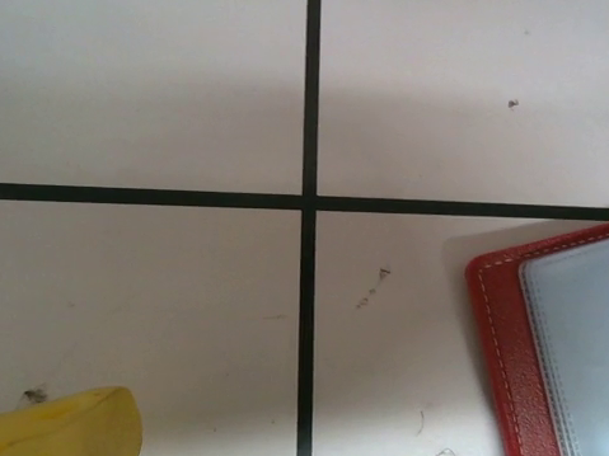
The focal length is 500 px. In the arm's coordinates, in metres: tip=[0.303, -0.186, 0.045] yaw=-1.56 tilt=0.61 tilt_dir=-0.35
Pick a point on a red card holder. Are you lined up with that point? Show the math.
Red card holder: at (492, 273)
Where the gripper would land, going straight down: (350, 378)
Gap right in the picture ≈ 0.039 m
Gap up in the picture ≈ 0.028 m
Picture right, in the arm's axes = (cos(yaw), sin(yaw)) = (cos(-1.56), sin(-1.56)) = (0.011, -1.000)
Picture up, in the arm's axes = (-sin(yaw), cos(yaw)) = (1.000, 0.011)
Move = gap right * picture right + gap up * picture up = 0.039 * (0.011, -1.000) + 0.028 * (1.000, 0.011) = (0.028, -0.039) m
Target = tip + move = (0.303, -0.186) + (0.028, -0.039) = (0.331, -0.225) m
Length of the move = sqrt(0.028^2 + (-0.039)^2) = 0.048 m
Lined up (within 0.02 m)? 0.048 >= 0.02, so no
